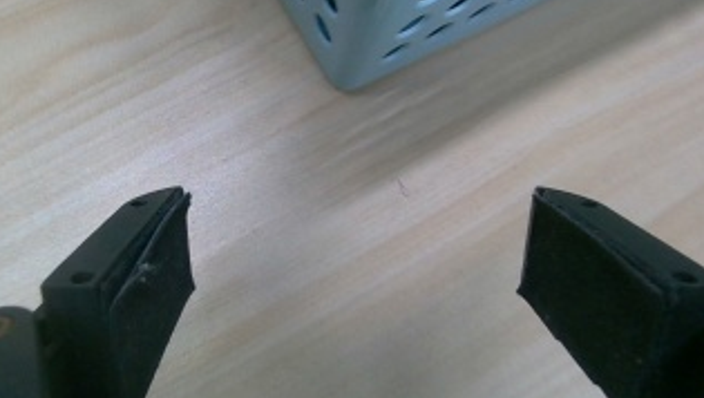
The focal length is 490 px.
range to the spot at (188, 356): 13.2 centimeters
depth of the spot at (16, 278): 12.6 centimeters
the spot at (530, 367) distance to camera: 15.2 centimeters
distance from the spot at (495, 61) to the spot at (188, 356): 13.5 centimeters
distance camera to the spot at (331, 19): 12.2 centimeters
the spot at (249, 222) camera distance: 14.1 centimeters
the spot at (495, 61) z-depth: 16.8 centimeters
